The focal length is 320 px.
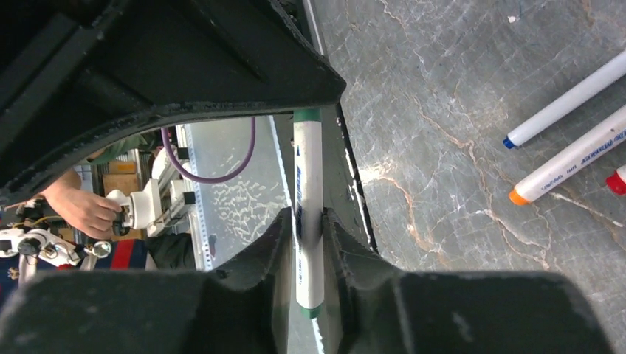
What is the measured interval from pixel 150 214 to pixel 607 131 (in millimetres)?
980

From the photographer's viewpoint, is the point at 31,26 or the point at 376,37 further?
the point at 376,37

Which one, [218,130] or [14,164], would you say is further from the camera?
[218,130]

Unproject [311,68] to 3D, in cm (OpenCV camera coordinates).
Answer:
(0.0, -4.6, 13.3)

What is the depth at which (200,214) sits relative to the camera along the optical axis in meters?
0.704

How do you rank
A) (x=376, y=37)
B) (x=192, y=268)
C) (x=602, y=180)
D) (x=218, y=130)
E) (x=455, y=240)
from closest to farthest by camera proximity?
(x=602, y=180), (x=455, y=240), (x=376, y=37), (x=218, y=130), (x=192, y=268)

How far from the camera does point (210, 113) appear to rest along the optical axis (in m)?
0.110

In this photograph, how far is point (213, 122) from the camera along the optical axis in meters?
0.607

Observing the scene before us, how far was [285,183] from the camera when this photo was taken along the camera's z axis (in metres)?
0.411

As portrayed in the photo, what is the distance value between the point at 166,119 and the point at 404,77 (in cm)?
21.1

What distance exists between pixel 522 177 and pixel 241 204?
0.412m

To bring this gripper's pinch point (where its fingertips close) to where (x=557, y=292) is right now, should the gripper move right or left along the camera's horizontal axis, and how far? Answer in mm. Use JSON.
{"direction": "right", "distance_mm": 28}

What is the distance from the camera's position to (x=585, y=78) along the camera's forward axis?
16.3 centimetres

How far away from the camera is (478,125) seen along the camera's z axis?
0.707 feet

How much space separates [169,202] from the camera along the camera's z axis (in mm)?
859

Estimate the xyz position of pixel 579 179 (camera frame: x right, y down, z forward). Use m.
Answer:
(0.147, 0.001, 0.174)

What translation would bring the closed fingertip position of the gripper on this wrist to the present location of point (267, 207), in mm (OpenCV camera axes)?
(-60, 25, 305)

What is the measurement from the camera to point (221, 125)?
0.576 meters

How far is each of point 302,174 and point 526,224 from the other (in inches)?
5.95

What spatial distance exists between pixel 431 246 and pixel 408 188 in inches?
1.95

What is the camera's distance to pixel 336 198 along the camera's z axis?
1.105ft

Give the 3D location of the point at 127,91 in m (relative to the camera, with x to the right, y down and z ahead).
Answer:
(-0.054, -0.025, 0.093)

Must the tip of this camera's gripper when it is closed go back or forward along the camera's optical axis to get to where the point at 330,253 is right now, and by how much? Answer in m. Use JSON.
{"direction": "back", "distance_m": 0.054}

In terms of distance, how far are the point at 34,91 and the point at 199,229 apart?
0.672 meters

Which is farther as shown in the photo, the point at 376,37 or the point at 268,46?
the point at 376,37

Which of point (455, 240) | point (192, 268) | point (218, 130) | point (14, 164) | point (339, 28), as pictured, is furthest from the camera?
point (192, 268)

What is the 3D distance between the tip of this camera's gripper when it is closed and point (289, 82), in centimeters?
5.9
